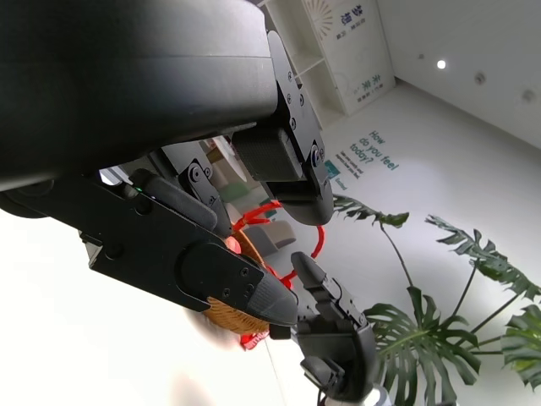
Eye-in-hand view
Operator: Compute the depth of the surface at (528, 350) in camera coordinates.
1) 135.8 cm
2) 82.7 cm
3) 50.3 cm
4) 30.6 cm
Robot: 1
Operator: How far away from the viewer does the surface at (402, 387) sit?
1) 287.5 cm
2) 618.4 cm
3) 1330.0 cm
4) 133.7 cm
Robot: 4
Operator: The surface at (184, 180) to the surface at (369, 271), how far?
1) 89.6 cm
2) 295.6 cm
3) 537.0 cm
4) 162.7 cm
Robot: 2
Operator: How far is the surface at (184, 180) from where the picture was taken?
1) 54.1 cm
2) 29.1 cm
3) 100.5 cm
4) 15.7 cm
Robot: 4
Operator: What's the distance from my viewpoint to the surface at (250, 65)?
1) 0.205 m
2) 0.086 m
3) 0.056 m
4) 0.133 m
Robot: 2
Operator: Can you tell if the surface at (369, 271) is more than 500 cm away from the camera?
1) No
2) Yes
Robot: 1
